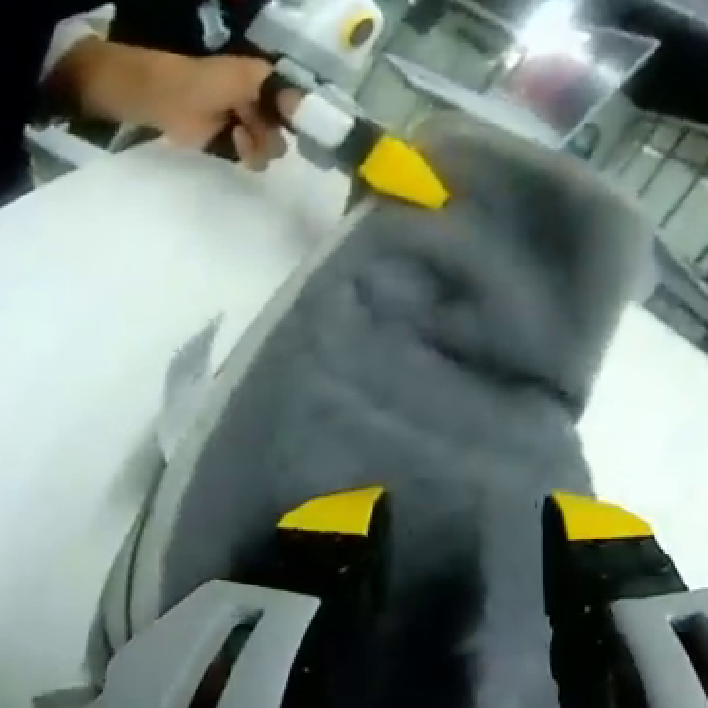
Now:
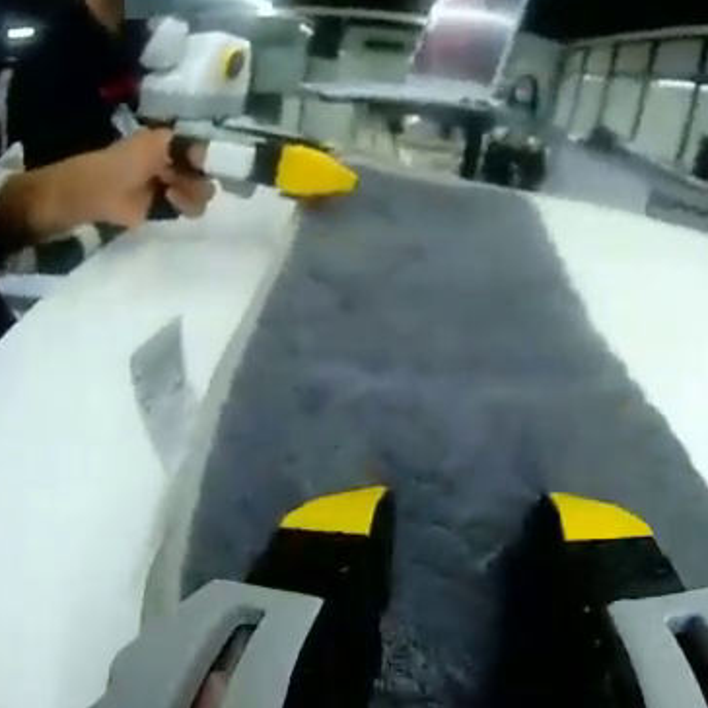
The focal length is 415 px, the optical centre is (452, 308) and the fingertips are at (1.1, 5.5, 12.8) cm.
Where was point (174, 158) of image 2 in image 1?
[261, 96]
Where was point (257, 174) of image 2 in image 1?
[345, 149]
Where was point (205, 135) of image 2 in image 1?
[304, 84]
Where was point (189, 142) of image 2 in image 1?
[284, 85]
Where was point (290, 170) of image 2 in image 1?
[381, 160]
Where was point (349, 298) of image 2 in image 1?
[377, 317]
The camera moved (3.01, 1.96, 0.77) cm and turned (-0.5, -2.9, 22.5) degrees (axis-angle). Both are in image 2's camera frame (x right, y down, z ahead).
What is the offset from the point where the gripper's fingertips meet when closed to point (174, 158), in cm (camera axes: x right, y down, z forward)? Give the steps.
In image 1: (261, 96)
Lens distortion: too large to triangulate
Estimated depth ≈ 21.9 cm
Right of the camera ≈ -18.7 cm
Down from the camera ≈ -10.1 cm
From the fingertips = (right, down, depth) − fingertips = (-18.7, -10.1, 21.9) − (1.1, 5.5, 12.8) = (-19.8, -15.6, 9.1) cm
Between the fingers? no
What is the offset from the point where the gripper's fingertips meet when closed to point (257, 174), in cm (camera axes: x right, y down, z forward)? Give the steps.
In image 1: (345, 149)
Lens distortion: too large to triangulate
Estimated depth ≈ 22.6 cm
Right of the camera ≈ -12.0 cm
Down from the camera ≈ -8.3 cm
From the fingertips = (right, down, depth) − fingertips = (-12.0, -8.3, 22.6) − (1.1, 5.5, 12.8) = (-13.1, -13.8, 9.8) cm
Between the fingers? no
